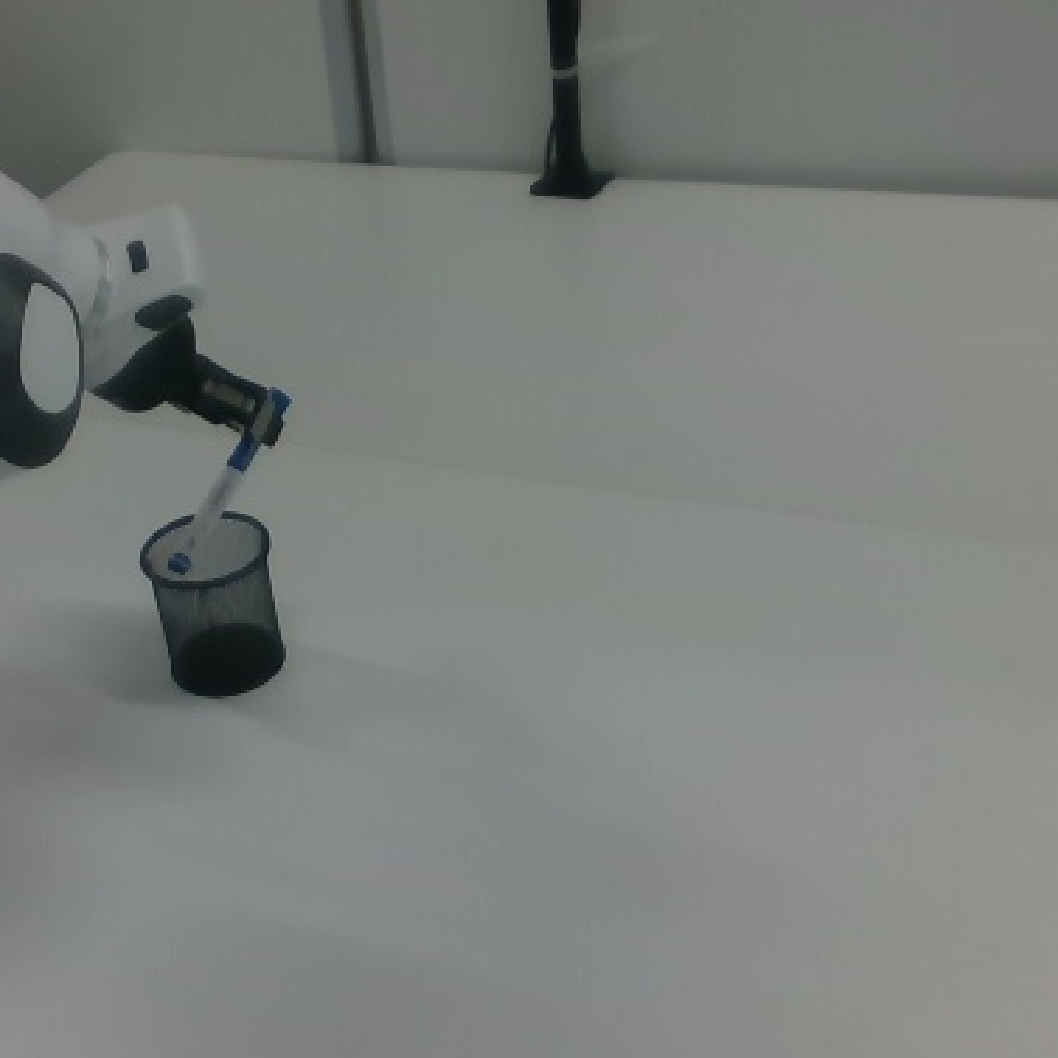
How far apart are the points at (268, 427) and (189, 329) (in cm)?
11.8
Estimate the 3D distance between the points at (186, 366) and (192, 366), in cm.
0.5
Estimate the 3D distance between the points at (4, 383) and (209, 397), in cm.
21.5
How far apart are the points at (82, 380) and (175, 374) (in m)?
0.064
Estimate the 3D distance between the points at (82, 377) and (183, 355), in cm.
7.3
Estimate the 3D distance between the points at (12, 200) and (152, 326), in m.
0.114
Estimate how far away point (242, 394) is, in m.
1.060
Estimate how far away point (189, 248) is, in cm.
97.2
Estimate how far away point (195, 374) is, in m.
1.049
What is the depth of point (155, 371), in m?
1.026
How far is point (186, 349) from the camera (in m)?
1.040
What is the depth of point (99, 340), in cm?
97.3
